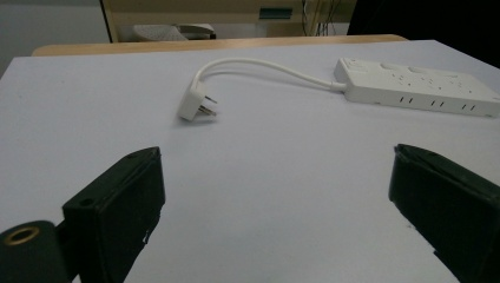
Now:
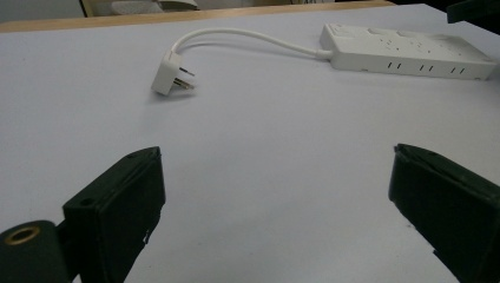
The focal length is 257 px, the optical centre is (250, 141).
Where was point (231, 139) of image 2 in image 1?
[250, 165]
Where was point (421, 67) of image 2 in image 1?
[432, 103]
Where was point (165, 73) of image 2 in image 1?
[191, 101]
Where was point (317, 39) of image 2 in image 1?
[332, 71]
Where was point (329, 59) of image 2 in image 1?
[343, 91]
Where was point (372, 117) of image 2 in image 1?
[384, 149]
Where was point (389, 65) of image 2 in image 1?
[401, 99]
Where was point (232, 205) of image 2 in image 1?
[251, 230]
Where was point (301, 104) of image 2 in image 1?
[316, 134]
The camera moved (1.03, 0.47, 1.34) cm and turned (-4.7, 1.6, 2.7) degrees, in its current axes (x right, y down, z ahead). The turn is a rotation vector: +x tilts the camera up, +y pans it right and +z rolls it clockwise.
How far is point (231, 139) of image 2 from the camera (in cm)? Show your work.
Match in image 1: (250, 165)
Lens distortion: small
With the camera's turn undone = (250, 165) rotated by (4.7, -1.6, -2.7) degrees = (243, 144)
Parallax in x = 243 - 231 = 12 px
Pixels from centre = 243 - 250 = -7 px
Depth = (focal length · move right - pixels from centre · move ahead) / parallax = (257 · 1.03 - (-7) · 1.34) / 12 = (264.71 - (-9.38)) / 12 = 274.09 / 12 = 22.8 cm
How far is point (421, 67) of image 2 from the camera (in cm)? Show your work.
Match in image 1: (432, 103)
Lens distortion: small
With the camera's turn undone = (432, 103) rotated by (4.7, -1.6, -2.7) degrees = (422, 74)
Parallax in y = 74 - 67 = 7 px, too small to triangulate
Depth by eye ≈ 32.7 cm
